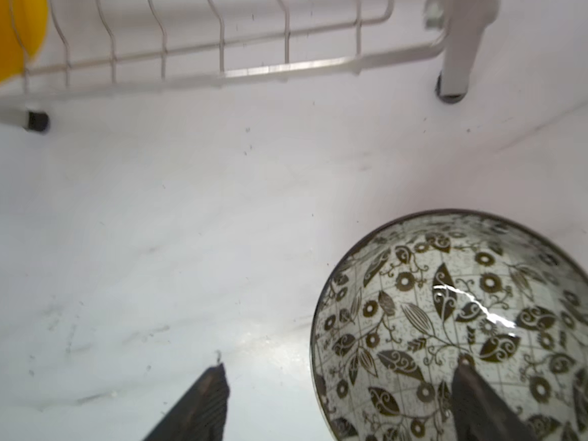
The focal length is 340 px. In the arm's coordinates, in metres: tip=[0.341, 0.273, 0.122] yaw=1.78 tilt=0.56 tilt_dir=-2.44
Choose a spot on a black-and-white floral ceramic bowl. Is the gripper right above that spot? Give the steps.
Black-and-white floral ceramic bowl: pixel (492, 315)
Where the gripper would land: (380, 295)
Gap right in the picture ≈ 0.058 m
Gap up in the picture ≈ -0.008 m
Picture right, in the arm's axes = (cos(yaw), sin(yaw)) = (cos(1.78), sin(1.78)) = (-0.208, 0.978)
Picture up, in the arm's axes = (-sin(yaw), cos(yaw)) = (-0.978, -0.208)
Move = gap right × picture right + gap up × picture up = 0.058 × (-0.208, 0.978) + (-0.008) × (-0.978, -0.208) = (-0.004, 0.058) m
Goal = tip + move = (0.341, 0.273) + (-0.004, 0.058) = (0.337, 0.331) m
Length of the move = √((-0.004)² + 0.058²) = 0.058 m
Lined up (within 0.02 m)? 0.058 ≥ 0.02, so no
